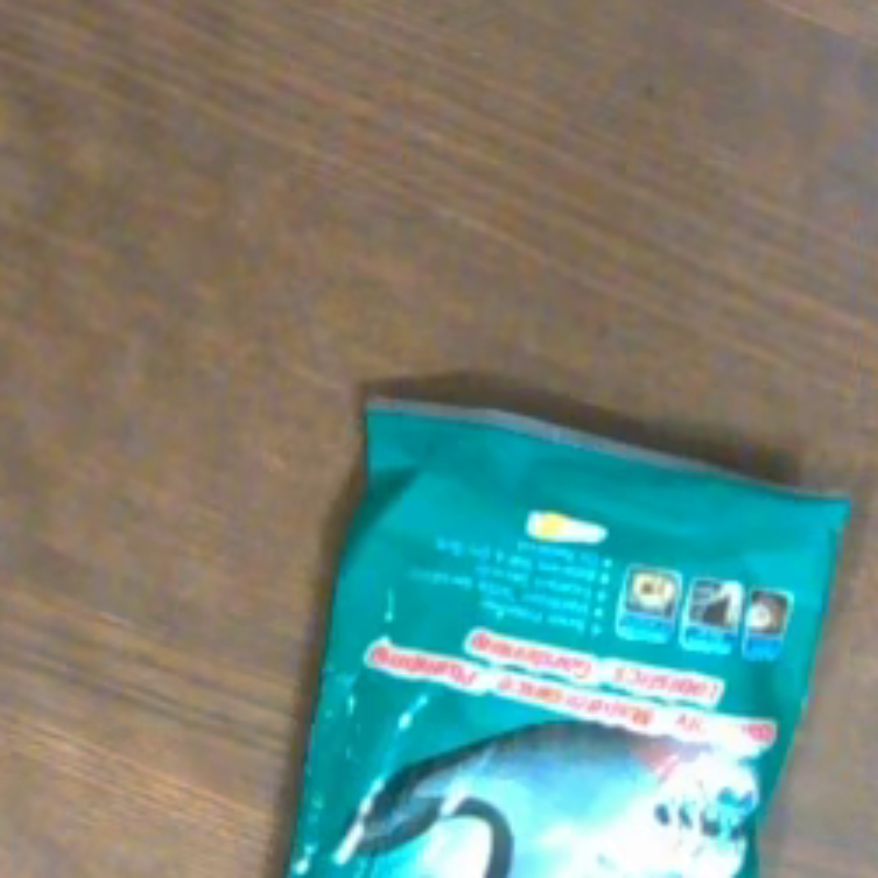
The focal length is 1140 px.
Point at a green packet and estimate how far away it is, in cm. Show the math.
Pixel: (585, 578)
Edges: (324, 680), (778, 766)
Span in pixels = sqrt((778 - 324)**2 + (766 - 680)**2) = 462 px
Real span ~ 12.8 cm
Distance from the camera = focal length * real span / span in pixels = 1140 * 12.8 / 462 = 31.6 cm
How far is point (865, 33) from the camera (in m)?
0.356
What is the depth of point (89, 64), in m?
0.343
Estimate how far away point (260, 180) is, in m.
0.343
